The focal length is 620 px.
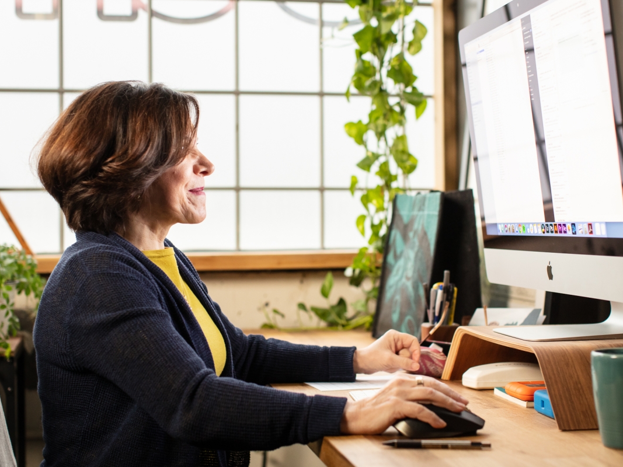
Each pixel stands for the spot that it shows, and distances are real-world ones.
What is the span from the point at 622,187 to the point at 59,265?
94 cm

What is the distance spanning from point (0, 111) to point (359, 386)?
73.7 inches

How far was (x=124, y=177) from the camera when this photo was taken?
114 cm

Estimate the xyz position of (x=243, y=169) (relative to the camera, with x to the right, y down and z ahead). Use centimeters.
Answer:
(-27, -26, 251)

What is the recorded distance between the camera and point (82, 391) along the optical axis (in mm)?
1043

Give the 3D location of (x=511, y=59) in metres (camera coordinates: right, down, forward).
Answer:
(0.40, -0.35, 1.25)

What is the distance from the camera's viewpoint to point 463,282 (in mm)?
1830

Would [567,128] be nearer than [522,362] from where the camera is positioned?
Yes

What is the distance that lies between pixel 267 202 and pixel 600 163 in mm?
1650

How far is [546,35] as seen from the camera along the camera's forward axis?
1.12 metres

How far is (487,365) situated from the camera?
4.21ft

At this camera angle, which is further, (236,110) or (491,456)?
(236,110)

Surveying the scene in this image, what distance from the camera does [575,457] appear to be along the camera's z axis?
823 millimetres

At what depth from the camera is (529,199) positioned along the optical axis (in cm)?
125

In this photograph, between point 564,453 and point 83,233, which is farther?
point 83,233

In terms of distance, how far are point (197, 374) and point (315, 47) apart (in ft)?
6.24

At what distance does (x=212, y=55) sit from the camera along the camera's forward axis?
2.49 meters

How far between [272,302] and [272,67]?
0.95 m

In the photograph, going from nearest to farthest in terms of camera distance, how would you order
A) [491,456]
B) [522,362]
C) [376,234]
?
[491,456]
[522,362]
[376,234]

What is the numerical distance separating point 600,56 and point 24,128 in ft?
6.97

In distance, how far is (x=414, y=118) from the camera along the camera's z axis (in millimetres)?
2553

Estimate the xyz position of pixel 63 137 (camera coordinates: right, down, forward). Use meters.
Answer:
(-0.46, -0.18, 1.15)

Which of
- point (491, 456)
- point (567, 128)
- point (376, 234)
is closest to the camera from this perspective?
point (491, 456)
